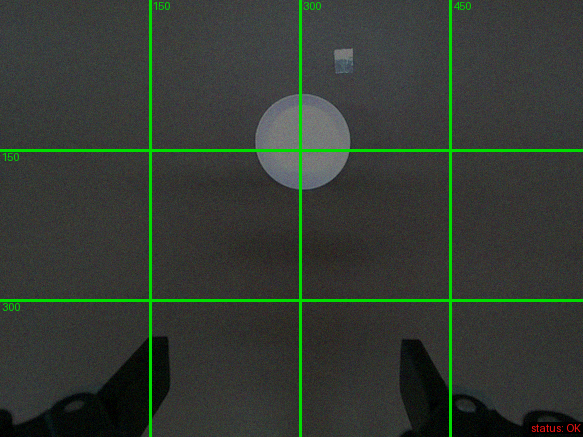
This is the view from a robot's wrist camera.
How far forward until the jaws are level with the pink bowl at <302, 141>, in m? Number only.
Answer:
0.386
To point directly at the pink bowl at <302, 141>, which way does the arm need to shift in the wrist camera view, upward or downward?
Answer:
up
